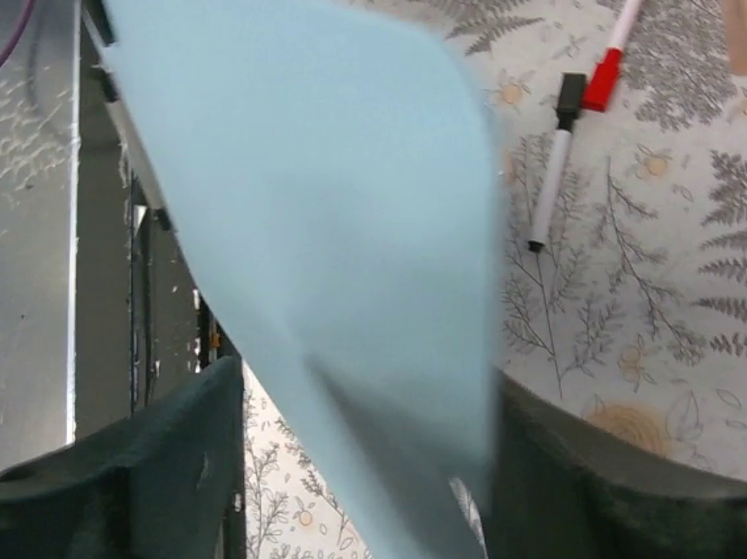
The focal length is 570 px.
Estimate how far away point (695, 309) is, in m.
0.296
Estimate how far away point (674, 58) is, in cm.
31.5
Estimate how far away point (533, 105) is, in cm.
34.1
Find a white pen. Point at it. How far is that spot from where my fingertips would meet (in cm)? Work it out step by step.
Where the fingertips would meet: pixel (350, 370), depth ≈ 14.9 cm
White pen: pixel (574, 83), depth ≈ 32.1 cm
Ahead = object depth - fingertip depth = 32.1 - 14.9 = 17.2 cm
Right of the fingertips ≈ 12.7 cm
Down from the fingertips ≈ -14.2 cm
Straight-line distance = √(ahead² + right² + down²) = √(17.2² + 12.7² + (-14.2)²) = 25.7 cm
